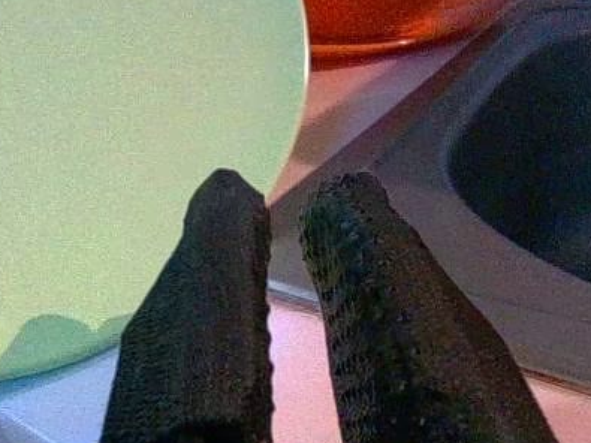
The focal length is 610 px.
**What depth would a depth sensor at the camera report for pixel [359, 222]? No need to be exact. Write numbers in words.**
eight centimetres

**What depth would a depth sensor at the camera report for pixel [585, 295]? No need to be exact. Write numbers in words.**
seventeen centimetres

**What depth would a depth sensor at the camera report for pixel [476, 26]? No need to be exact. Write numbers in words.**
forty-two centimetres

